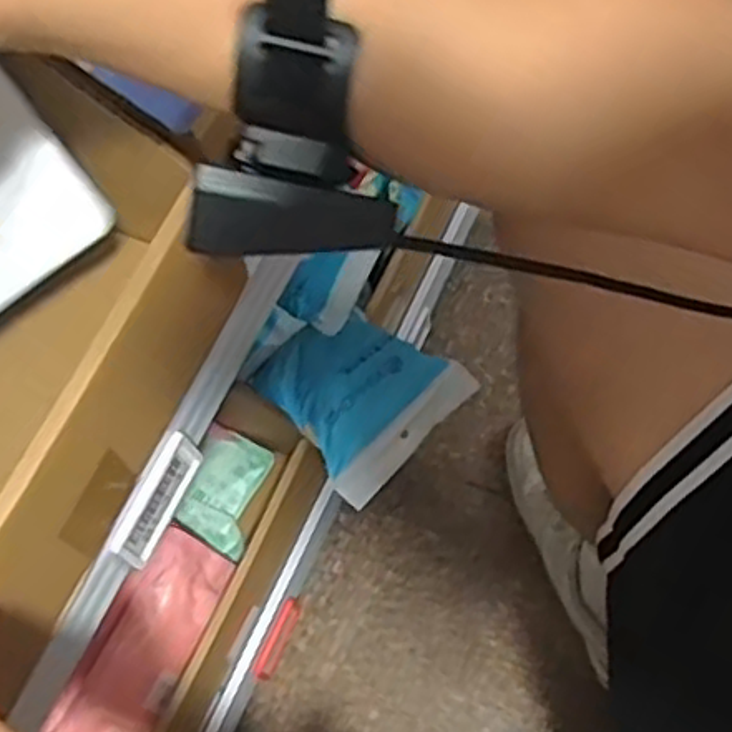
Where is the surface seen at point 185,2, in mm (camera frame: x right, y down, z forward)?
(-53, -106, 273)

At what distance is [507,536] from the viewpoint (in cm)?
96.2

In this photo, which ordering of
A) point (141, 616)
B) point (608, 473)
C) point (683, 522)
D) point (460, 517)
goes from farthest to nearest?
point (460, 517), point (141, 616), point (608, 473), point (683, 522)

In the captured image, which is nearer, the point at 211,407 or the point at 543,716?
the point at 211,407

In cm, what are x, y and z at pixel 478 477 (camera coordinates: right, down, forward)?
(12.1, 11.9, 99.7)

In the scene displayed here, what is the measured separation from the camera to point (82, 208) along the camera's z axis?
43.1 centimetres

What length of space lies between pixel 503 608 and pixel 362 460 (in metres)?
0.302

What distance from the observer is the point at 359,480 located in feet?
2.347

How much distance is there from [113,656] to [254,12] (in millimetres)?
551

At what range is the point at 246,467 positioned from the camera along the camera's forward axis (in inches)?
32.83

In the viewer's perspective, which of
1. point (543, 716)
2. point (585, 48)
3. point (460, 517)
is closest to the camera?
point (585, 48)

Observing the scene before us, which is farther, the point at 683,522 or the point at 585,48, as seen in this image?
the point at 683,522

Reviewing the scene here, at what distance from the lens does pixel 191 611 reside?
2.409 ft

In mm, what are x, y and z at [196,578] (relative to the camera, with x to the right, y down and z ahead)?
(-133, 167, 745)

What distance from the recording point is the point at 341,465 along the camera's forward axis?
71.7 centimetres

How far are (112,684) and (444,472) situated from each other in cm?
42.3

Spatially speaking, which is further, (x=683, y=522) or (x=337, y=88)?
(x=683, y=522)

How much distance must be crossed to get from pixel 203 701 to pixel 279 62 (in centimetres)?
62.0

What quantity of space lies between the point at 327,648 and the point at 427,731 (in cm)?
12.4

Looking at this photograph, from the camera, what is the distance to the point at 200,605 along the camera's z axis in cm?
74.1

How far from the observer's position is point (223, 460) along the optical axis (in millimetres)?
835

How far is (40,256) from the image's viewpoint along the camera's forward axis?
0.429 meters

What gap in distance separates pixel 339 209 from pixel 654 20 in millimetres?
115
